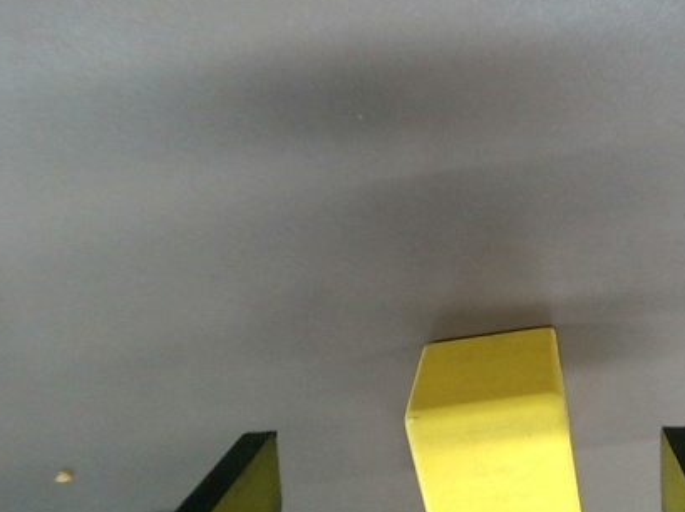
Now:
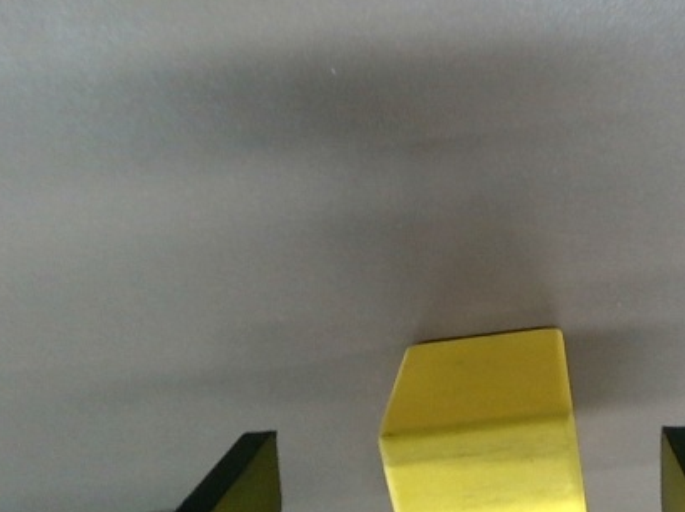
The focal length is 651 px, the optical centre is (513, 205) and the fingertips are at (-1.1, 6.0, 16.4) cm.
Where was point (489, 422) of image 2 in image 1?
[495, 406]
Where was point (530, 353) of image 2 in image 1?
[528, 350]
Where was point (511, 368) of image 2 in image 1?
[513, 362]
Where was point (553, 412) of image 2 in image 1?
[549, 398]
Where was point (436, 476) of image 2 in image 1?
[452, 449]
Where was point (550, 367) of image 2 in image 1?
[545, 361]
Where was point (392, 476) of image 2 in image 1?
[416, 449]
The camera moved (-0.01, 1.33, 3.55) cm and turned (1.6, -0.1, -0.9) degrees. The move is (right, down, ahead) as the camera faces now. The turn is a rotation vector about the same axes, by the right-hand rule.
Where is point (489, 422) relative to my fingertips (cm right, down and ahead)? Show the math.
Match in image 1: (495, 406)
Lens distortion: small
With the camera's turn undone = (495, 406) rotated by (-1.6, 0.1, 0.9) degrees = (493, 426)
Shift in x = 493 - 489 = 4 px, too small to triangulate
Depth by eye ~ 16.3 cm
Right of the camera = (x - centre x) * depth / focal length = (489 - 513) * 16.3 / 651 = -0.6 cm
Down from the camera = (y - centre y) * depth / focal length = (422 - 205) * 16.3 / 651 = 5.4 cm
From the fingertips = (right, down, depth) - fingertips = (-0.6, 5.4, 16.3) - (-1.1, 6.0, 16.4) = (0.5, -0.6, -0.1) cm
If I closed now, would that point be between the fingertips? yes
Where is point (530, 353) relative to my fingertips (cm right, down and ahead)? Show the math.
Match in image 1: (528, 350)
Lens distortion: small, but the point shifts too little to triangulate reliably
Depth by eye ~ 19.1 cm
Right of the camera = (x - centre x) * depth / focal length = (530 - 513) * 19.1 / 651 = 0.5 cm
Down from the camera = (y - centre y) * depth / focal length = (353 - 205) * 19.1 / 651 = 4.3 cm
From the fingertips = (right, down, depth) - fingertips = (0.5, 4.3, 19.1) - (-1.1, 6.0, 16.4) = (1.6, -1.7, 2.7) cm
If I closed now, would that point be between the fingertips? no
